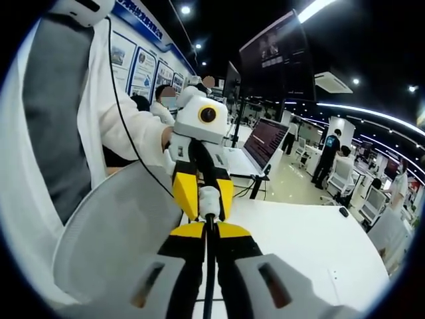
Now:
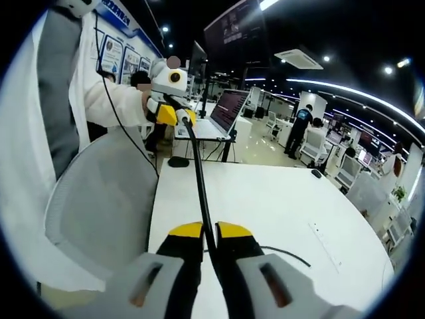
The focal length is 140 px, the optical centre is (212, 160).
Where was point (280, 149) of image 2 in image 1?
[308, 177]
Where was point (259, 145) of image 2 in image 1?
[286, 170]
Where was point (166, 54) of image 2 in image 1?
[199, 72]
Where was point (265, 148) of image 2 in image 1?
[292, 175]
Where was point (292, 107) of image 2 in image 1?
[321, 132]
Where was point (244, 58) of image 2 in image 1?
[284, 87]
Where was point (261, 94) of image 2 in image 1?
[292, 118]
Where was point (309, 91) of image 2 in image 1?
[338, 116]
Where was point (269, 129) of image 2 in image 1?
[299, 156]
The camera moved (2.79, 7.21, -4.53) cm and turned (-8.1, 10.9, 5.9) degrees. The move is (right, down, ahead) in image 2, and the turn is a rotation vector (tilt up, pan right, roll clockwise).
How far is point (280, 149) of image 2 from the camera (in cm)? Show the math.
In image 1: (308, 177)
Lens distortion: too large to triangulate
Depth by eye ~ 367.1 cm
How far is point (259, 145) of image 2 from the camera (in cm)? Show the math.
In image 1: (286, 170)
Lens distortion: too large to triangulate
Depth by eye ~ 356.6 cm
